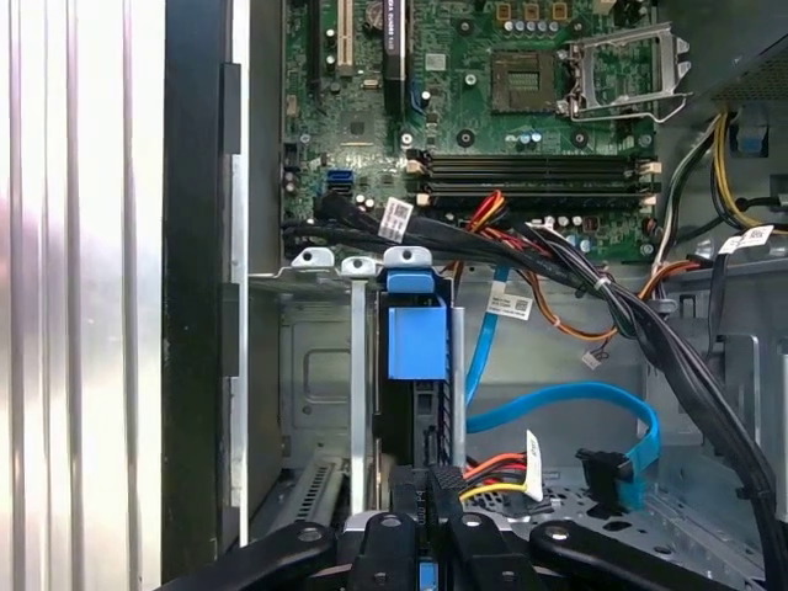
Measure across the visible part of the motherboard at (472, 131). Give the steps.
Physical span ≈ 24.5 cm
Endpoints: (285, 131), (654, 131)
Span in the image = 654 - 285 = 369 px
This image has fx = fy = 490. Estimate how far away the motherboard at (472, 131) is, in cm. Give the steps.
Distance = focal length · physical span / span in the image = 490 · 24.5 / 369 = 32.5 cm
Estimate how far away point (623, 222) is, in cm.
32.2
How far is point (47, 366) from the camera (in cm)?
33.9
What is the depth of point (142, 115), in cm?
34.1
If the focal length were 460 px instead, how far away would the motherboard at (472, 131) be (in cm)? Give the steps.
Distance = focal length · physical span / span in the image = 460 · 24.5 / 369 = 30.5 cm
